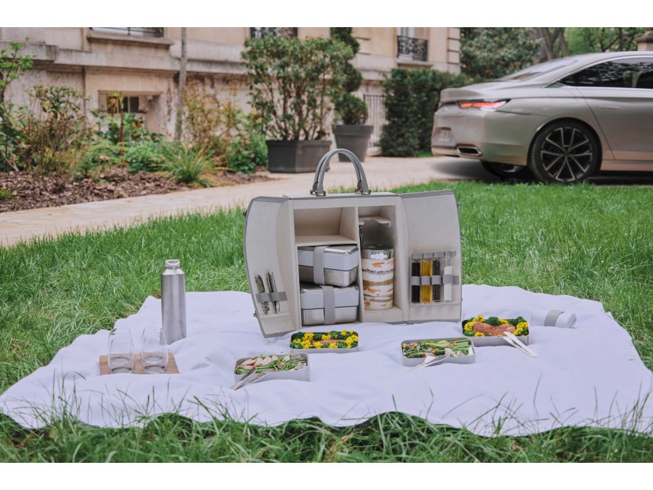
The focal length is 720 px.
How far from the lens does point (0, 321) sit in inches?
115

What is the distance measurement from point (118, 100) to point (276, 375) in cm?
841

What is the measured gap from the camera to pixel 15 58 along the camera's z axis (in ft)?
28.2

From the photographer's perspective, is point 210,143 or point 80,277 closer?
point 80,277

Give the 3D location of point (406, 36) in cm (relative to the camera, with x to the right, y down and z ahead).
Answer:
(197, -514, 1779)

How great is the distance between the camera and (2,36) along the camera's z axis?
1044 cm

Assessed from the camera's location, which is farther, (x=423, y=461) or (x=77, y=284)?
(x=77, y=284)

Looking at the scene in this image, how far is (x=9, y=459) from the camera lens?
188cm

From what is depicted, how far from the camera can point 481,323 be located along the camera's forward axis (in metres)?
2.89

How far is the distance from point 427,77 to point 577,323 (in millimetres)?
11106

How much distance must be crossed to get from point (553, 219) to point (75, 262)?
10.3 feet

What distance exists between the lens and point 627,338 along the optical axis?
2682 mm

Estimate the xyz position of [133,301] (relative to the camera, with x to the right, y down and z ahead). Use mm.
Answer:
(-912, 268, 3429)

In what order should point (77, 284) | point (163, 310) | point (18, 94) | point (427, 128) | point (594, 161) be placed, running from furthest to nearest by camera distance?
point (427, 128)
point (18, 94)
point (594, 161)
point (77, 284)
point (163, 310)

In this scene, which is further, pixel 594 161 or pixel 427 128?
pixel 427 128

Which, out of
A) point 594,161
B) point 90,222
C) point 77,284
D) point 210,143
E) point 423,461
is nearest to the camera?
point 423,461

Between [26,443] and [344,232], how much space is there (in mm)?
1650

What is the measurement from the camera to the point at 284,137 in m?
10.3

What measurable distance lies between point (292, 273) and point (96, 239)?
195 cm

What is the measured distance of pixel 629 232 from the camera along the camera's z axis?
432cm

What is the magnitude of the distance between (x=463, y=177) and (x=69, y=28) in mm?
6484

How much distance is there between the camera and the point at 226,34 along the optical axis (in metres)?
13.7

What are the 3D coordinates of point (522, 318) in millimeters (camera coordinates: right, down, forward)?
(794, 299, 2931)
